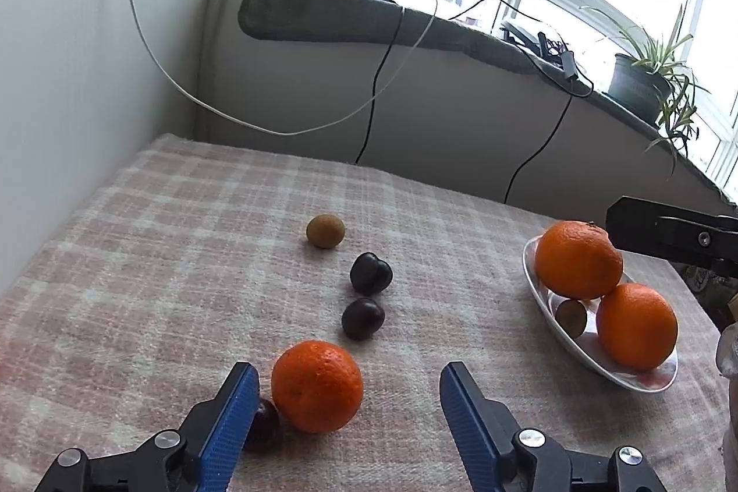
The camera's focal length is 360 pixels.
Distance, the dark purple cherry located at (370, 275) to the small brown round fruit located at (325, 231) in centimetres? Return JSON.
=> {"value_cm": 5.1}
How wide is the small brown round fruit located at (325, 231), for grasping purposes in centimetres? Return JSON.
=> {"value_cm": 2.7}
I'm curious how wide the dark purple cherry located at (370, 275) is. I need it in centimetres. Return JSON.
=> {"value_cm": 2.6}
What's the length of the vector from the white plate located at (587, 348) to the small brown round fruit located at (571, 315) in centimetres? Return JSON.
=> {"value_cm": 3.4}
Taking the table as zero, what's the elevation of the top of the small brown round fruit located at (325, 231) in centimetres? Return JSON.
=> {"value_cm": 1.8}
